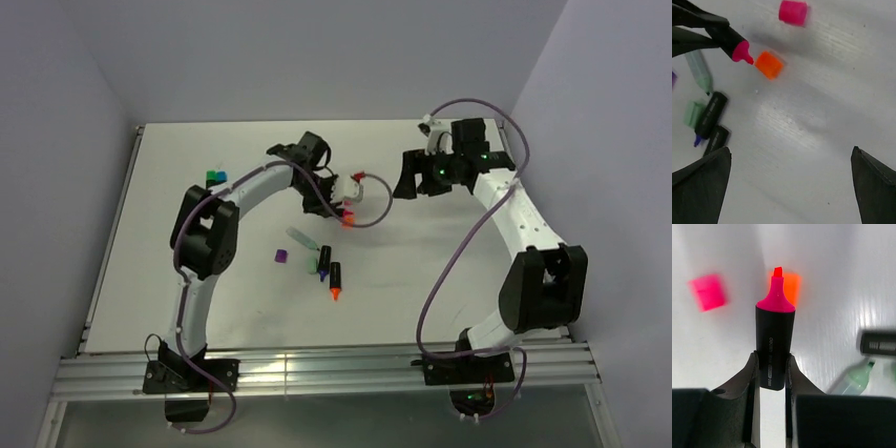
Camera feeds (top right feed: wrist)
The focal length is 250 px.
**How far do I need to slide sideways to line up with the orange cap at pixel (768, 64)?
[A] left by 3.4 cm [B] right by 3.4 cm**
[A]

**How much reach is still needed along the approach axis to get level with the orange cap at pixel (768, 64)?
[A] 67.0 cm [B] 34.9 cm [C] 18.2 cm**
[C]

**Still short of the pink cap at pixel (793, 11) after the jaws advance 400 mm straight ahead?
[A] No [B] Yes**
[A]

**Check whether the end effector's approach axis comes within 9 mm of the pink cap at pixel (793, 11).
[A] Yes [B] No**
[B]

